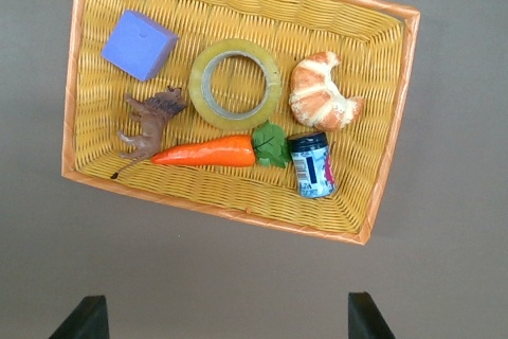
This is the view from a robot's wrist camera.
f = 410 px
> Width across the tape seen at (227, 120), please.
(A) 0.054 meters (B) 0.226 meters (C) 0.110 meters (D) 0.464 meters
(C) 0.110 meters
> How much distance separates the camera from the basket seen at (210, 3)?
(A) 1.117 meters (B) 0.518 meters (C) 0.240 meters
(B) 0.518 meters
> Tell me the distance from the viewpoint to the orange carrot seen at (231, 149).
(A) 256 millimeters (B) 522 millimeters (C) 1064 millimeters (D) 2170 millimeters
(B) 522 millimeters
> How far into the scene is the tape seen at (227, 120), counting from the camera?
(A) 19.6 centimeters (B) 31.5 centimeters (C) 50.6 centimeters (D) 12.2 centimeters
(C) 50.6 centimeters
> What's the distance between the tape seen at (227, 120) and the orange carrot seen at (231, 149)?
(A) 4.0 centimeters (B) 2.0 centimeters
(A) 4.0 centimeters
